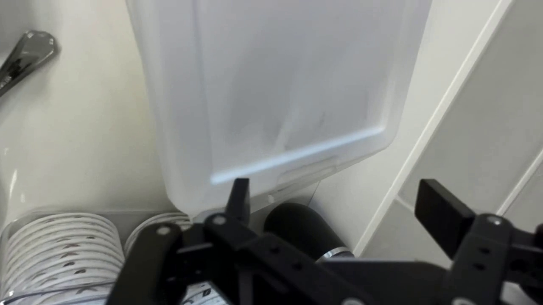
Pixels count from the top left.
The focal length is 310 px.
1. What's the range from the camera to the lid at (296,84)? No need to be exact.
about 184 mm
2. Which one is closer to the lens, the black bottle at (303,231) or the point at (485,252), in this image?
the point at (485,252)
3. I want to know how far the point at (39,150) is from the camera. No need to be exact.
about 252 mm
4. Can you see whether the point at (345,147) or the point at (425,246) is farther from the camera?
the point at (425,246)
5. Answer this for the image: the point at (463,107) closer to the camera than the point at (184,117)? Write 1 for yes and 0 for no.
0
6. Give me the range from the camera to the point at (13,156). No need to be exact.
about 245 mm
